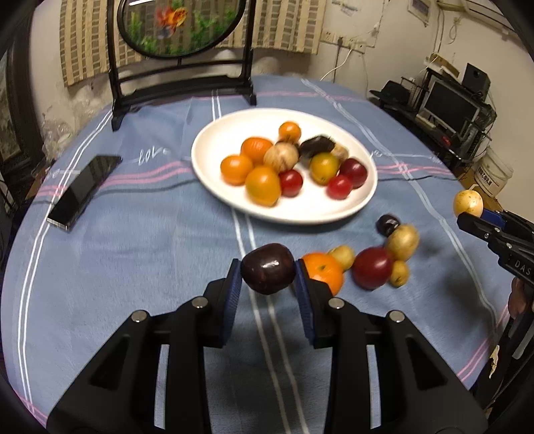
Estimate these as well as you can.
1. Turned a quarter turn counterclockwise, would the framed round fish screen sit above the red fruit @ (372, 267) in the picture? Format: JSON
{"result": "no"}
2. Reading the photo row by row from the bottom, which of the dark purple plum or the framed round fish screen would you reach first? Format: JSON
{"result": "the dark purple plum"}
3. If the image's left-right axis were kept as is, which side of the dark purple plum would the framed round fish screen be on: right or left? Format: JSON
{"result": "left"}
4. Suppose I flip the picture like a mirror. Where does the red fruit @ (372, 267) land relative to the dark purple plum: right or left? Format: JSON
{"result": "left"}
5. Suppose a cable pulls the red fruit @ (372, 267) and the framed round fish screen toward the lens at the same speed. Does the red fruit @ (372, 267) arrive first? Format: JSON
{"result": "yes"}
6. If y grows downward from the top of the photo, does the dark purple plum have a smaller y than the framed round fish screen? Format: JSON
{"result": "no"}
